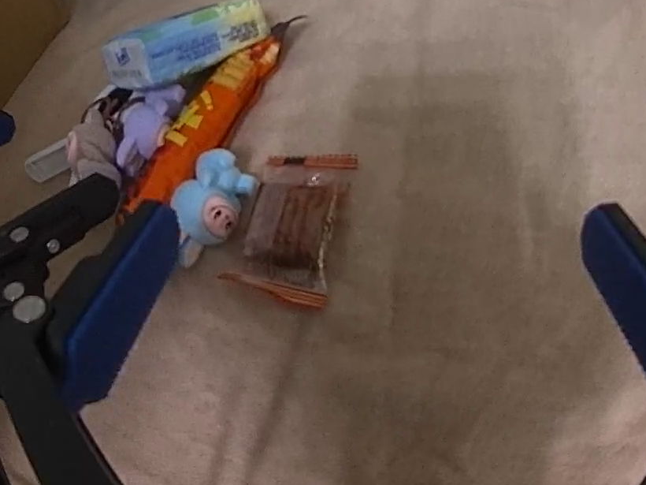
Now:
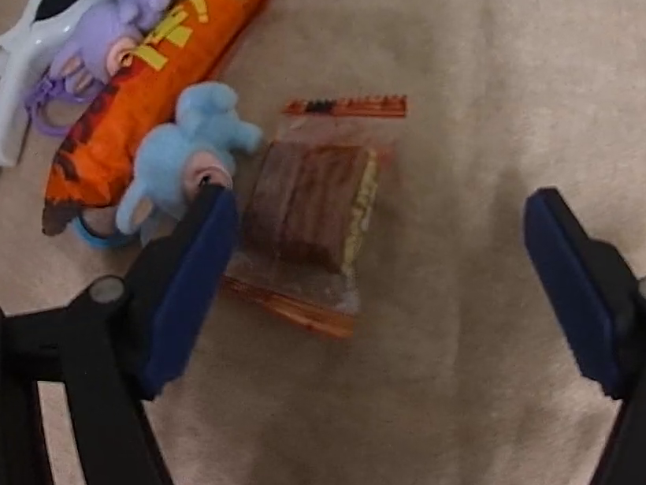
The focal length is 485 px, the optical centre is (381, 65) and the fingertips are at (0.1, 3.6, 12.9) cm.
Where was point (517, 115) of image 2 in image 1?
[441, 139]
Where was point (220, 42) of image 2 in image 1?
[225, 122]
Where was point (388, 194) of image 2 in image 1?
[343, 211]
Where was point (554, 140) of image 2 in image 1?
[469, 153]
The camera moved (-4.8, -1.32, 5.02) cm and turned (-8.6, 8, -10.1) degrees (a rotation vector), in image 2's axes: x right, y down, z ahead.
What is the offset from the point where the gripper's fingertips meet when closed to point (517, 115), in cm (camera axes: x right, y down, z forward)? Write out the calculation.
Same point in image 1: (441, 139)
Lens distortion: small
Without the rotation = (441, 139) rotated by (8.6, -8, 10.1) degrees = (366, 69)
Disparity in x = 366 - 517 = -151 px
Pixels from centre = 366 - 381 = -15 px
Depth = (focal length × move right - pixels from centre × move ahead) / disparity = (485 × (-4.8) - (-15) × 5.02) / (-151) = (-2328 - (-75.3)) / (-151) = -2252.7 / (-151) = 14.9 cm
Right of the camera = (x - centre x) × depth / focal length = (517 - 381) × 14.9 / 485 = 4.2 cm
Down from the camera = (y - centre y) × depth / focal length = (115 - 65) × 14.9 / 485 = 1.5 cm
Offset = (right, down, depth) - fingertips = (4.2, 1.5, 14.9) - (0.1, 3.6, 12.9) = (4.1, -2.1, 2.0) cm
Between the fingers? no
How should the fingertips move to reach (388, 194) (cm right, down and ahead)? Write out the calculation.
Same point in image 1: (343, 211)
Lens distortion: small
Without the rotation = (343, 211) rotated by (8.6, -8, 10.1) degrees = (258, 123)
Disparity in x = 258 - 388 = -130 px
Pixels from centre = 258 - 381 = -123 px
Depth = (focal length × move right - pixels from centre × move ahead) / disparity = (485 × (-4.8) - (-123) × 5.02) / (-130) = (-2328 - (-617.46)) / (-130) = -1710.54 / (-130) = 13.2 cm
Right of the camera = (x - centre x) × depth / focal length = (388 - 381) × 13.2 / 485 = 0.2 cm
Down from the camera = (y - centre y) × depth / focal length = (194 - 65) × 13.2 / 485 = 3.5 cm
Offset = (right, down, depth) - fingertips = (0.2, 3.5, 13.2) - (0.1, 3.6, 12.9) = (0.1, -0.1, 0.3) cm
Between the fingers? yes
